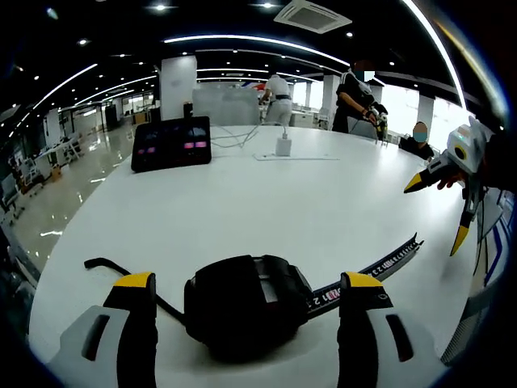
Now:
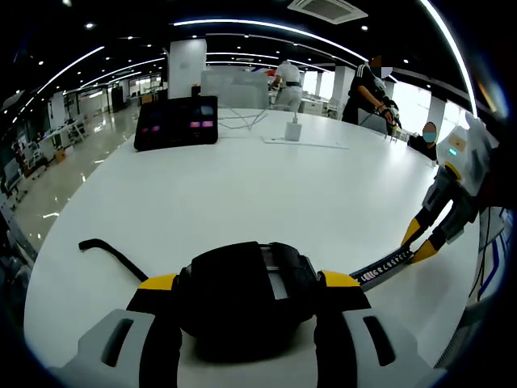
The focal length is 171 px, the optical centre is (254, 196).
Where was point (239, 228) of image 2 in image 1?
[236, 243]
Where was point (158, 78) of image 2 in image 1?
[151, 96]
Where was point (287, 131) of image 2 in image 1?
[277, 147]
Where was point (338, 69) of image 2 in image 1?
[327, 78]
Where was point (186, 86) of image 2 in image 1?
[178, 104]
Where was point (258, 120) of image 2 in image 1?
[249, 137]
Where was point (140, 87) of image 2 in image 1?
[133, 105]
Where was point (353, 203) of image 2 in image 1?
[345, 211]
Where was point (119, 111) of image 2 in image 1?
[114, 129]
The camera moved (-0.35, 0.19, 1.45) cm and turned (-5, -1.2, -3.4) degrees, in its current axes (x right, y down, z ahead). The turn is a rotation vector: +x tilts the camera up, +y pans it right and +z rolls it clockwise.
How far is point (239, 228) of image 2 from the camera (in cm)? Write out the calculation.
In image 1: (236, 243)
Lens distortion: small
With the camera's turn undone = (236, 243) rotated by (5, 1.2, 3.4) degrees = (238, 226)
Parallax in y = 226 - 228 = -2 px, too small to triangulate
Estimated depth: about 20.7 cm
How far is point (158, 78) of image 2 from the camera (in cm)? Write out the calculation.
In image 1: (151, 96)
Lens distortion: too large to triangulate
Estimated depth: about 376.3 cm
